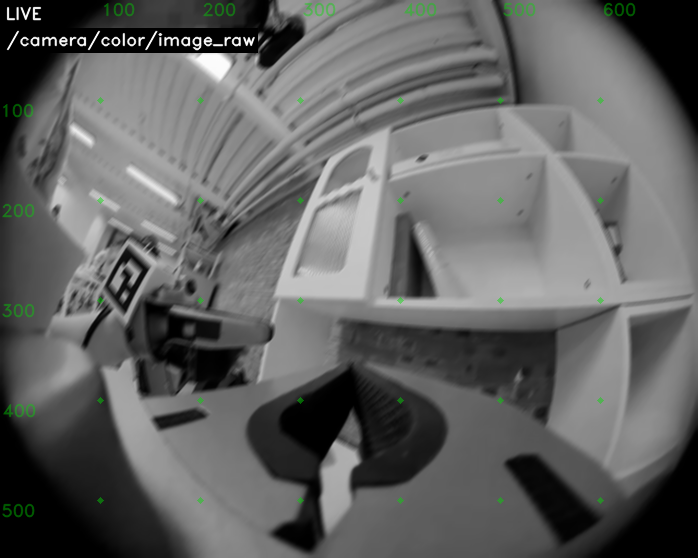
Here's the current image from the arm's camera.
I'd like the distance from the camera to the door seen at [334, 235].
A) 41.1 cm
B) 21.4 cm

A)

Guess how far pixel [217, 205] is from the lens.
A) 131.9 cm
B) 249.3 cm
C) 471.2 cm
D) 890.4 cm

B)

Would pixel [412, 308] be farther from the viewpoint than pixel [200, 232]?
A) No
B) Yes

A)

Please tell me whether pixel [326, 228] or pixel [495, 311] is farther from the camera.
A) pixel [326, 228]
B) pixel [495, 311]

A)

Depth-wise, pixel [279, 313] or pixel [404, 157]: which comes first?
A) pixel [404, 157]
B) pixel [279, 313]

B)

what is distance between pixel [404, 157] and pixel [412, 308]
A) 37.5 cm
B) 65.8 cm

B)

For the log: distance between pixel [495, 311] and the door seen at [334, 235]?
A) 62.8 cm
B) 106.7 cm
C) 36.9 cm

C)

